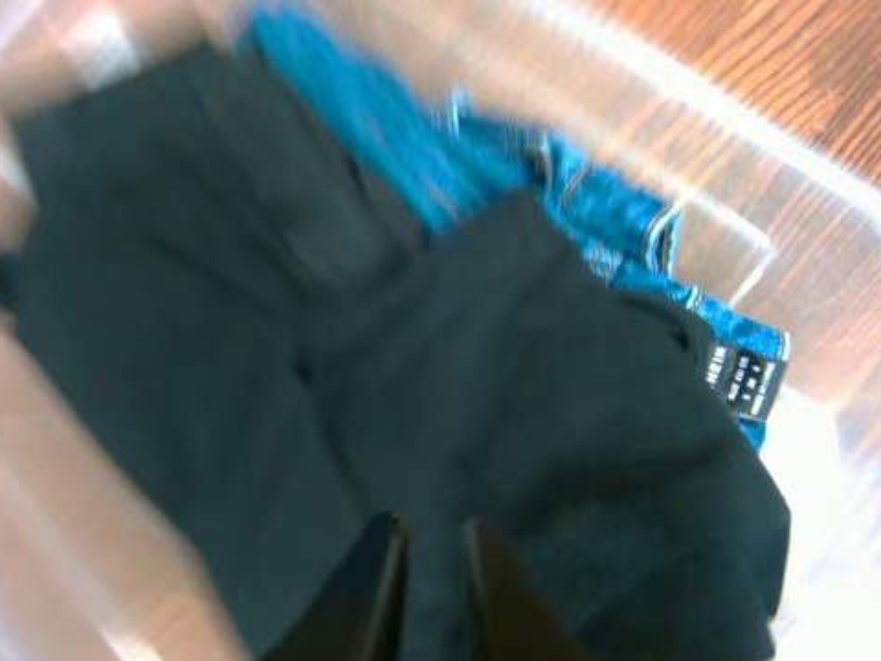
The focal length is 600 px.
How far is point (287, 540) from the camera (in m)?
0.220
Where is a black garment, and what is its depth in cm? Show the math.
Position in the image: (391, 368)
Edges: (33, 353), (705, 353)
Span in the image = 705 - 33 = 672 px
Real span ≈ 26.1 cm
Depth = focal length · real span / span in the image = 600 · 26.1 / 672 = 23.3 cm
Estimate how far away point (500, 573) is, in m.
0.072
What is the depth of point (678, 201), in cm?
30.7
